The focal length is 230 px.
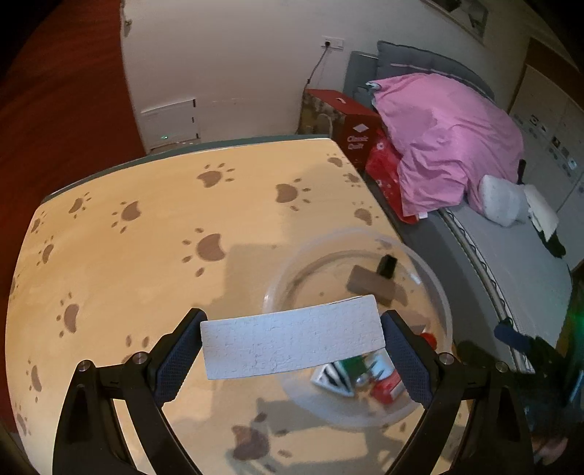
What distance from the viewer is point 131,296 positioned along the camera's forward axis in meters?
0.225

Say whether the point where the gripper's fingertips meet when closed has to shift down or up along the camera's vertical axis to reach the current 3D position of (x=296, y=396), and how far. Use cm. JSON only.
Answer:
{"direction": "down", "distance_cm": 9.7}

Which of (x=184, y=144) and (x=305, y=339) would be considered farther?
(x=184, y=144)

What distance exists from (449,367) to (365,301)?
57 mm

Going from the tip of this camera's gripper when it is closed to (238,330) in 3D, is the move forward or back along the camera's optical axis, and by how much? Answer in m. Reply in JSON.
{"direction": "back", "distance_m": 0.029}

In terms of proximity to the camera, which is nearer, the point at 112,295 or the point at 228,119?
the point at 112,295

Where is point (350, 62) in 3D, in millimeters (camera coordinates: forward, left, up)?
(1197, -428, 1368)

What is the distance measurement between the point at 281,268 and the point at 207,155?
0.934 ft

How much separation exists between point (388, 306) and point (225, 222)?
242mm

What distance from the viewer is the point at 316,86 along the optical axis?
1.340 metres

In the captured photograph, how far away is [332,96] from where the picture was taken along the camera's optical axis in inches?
48.57

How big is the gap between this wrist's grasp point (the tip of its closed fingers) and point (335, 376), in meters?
0.107

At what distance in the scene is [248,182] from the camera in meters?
0.348

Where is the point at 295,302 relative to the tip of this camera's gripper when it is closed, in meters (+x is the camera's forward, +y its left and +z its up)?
(0.121, -0.003, -0.027)

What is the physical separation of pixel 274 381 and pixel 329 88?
5.924 ft

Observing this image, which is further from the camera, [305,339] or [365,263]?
[365,263]

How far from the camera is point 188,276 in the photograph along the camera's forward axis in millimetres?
252

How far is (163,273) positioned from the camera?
0.248 m

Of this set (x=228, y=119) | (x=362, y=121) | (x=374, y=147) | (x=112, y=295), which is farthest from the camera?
(x=228, y=119)

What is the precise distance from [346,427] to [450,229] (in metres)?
1.067

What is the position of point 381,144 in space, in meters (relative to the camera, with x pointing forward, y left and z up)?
(1.261, -0.574, 0.670)

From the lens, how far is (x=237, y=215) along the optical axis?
0.310 meters

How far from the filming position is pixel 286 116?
148.8 cm

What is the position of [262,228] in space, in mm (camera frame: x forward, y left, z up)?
(303, 41, 27)

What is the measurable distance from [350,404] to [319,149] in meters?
0.434

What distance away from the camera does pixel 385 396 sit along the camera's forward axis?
0.176 meters

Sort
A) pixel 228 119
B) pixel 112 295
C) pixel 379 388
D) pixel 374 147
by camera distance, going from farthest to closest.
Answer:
pixel 228 119 > pixel 374 147 > pixel 112 295 > pixel 379 388
